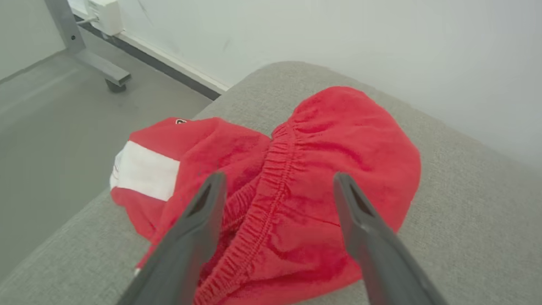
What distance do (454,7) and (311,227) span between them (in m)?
0.398

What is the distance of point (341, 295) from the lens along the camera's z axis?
16.5 centimetres

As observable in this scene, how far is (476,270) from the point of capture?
19.1cm

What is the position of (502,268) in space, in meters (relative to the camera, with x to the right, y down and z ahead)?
(0.183, 0.091, 0.196)

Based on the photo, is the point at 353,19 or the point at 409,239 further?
the point at 353,19

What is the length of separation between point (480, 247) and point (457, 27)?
1.058ft

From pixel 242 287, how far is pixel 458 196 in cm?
21.6

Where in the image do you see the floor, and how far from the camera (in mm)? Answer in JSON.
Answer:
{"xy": [0, 145], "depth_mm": 585}

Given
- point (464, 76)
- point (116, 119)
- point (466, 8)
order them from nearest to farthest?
point (466, 8) < point (464, 76) < point (116, 119)

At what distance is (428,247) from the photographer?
19.8 cm

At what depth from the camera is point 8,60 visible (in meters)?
0.605

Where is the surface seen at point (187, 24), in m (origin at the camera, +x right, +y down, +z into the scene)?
(-0.183, -0.280, 0.599)

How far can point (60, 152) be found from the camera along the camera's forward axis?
0.597 meters

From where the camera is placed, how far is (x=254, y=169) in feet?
0.558

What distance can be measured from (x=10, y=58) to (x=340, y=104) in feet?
2.620

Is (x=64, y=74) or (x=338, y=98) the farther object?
(x=64, y=74)

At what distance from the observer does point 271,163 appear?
0.165 metres

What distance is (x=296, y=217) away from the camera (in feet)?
0.511
